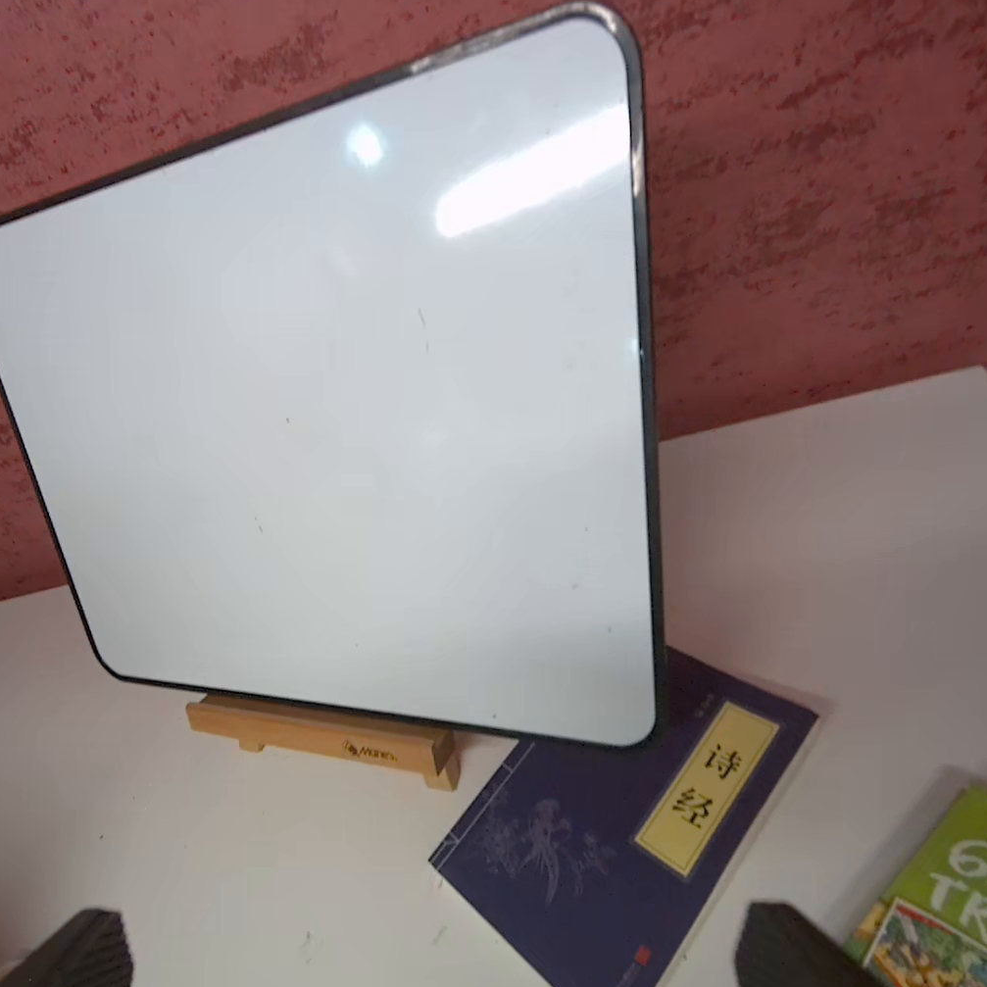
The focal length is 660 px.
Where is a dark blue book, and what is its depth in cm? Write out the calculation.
Location: (588, 849)
Endpoints: (523, 956), (701, 663)
Size in pixels = sqrt((701 - 523)^2 + (956 - 663)^2) = 343 px
True size ≈ 18.2 cm
Depth = focal length * true size / size in pixels = 660 * 18.2 / 343 = 35.0 cm
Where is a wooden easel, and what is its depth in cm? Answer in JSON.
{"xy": [412, 747], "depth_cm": 37.1}
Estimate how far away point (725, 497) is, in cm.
47.7
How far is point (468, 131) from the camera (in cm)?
26.0
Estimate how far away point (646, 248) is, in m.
0.248
